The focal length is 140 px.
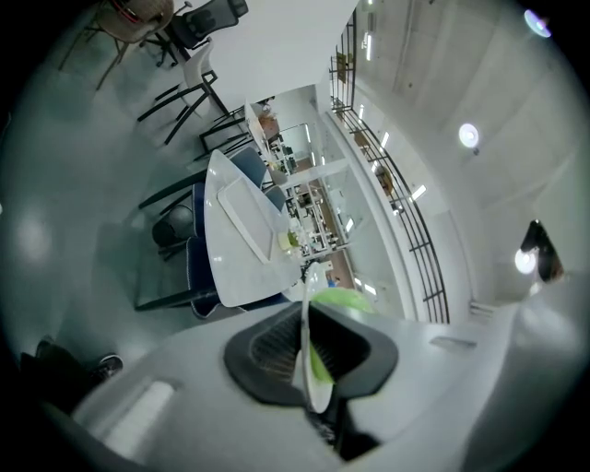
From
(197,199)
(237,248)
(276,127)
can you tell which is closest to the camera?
(237,248)

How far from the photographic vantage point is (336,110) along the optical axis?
390.4 cm

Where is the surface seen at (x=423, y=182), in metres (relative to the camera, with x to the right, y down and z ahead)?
(3.882, -1.645, 3.411)

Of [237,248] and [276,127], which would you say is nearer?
[237,248]

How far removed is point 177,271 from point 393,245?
3.611 m

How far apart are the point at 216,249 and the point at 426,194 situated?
210.17 inches

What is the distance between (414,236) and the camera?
287.4 centimetres

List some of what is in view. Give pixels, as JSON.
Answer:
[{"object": "cabbage", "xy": [343, 300]}]

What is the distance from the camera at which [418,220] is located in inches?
116.87

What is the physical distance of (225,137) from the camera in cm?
212.6

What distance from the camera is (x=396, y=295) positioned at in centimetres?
274.0

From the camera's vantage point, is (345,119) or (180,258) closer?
(180,258)

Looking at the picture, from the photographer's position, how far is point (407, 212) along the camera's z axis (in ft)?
10.029

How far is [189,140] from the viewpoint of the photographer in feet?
3.949

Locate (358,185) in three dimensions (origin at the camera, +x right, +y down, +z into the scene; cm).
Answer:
(145.5, -123.0, 330.4)

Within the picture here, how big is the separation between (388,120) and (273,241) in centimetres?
601.3

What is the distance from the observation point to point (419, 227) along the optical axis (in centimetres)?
292.2

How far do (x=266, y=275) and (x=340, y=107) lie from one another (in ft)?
19.397
